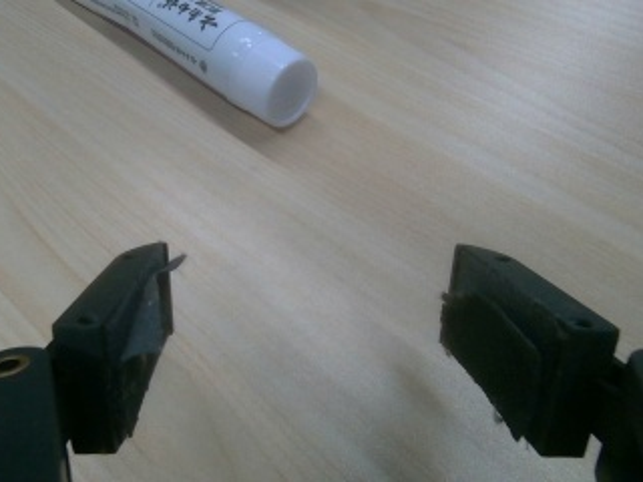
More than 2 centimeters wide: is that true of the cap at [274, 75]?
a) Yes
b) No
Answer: a
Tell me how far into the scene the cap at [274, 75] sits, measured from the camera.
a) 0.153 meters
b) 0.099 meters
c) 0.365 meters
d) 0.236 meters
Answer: a
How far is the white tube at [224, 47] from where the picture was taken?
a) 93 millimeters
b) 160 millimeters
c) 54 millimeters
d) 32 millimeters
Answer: b
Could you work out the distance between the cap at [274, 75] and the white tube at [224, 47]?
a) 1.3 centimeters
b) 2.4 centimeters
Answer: b
